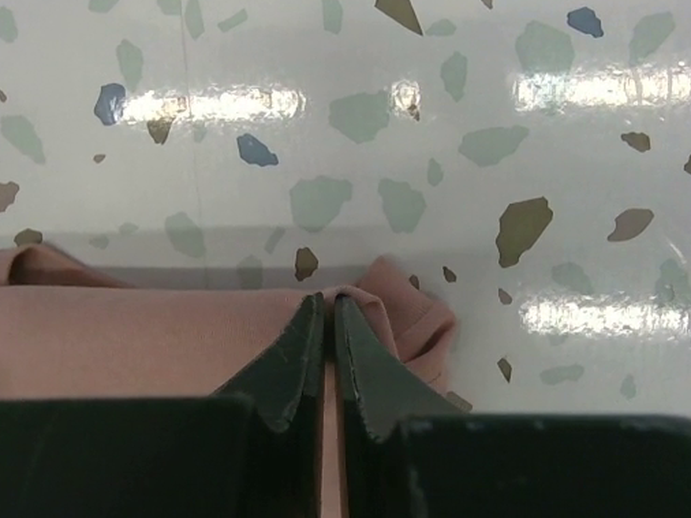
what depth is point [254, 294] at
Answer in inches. 6.7 inches
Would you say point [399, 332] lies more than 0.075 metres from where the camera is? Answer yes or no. yes
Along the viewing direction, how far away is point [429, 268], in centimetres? 18.3 centimetres
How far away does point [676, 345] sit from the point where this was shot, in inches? 6.9 inches
